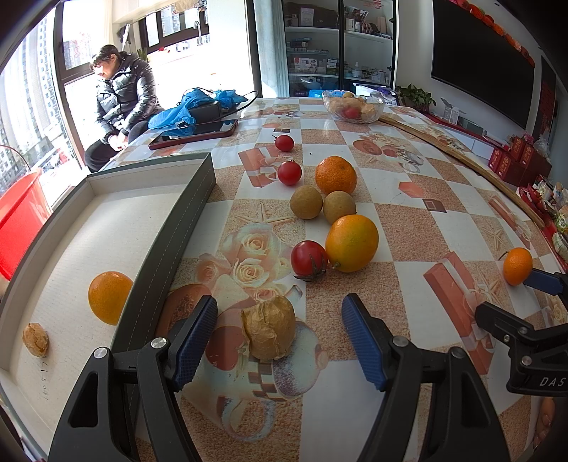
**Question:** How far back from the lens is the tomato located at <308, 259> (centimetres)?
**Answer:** 12.2 cm.

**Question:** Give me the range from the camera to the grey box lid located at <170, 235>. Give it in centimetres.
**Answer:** 13.3 cm.

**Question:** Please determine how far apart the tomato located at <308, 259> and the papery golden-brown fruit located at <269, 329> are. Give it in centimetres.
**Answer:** 4.7 cm.

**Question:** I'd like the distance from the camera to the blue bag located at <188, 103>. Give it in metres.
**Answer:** 0.350 m.

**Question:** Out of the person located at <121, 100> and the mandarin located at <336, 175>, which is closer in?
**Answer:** The mandarin.

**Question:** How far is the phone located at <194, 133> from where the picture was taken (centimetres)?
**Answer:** 31.9 cm.

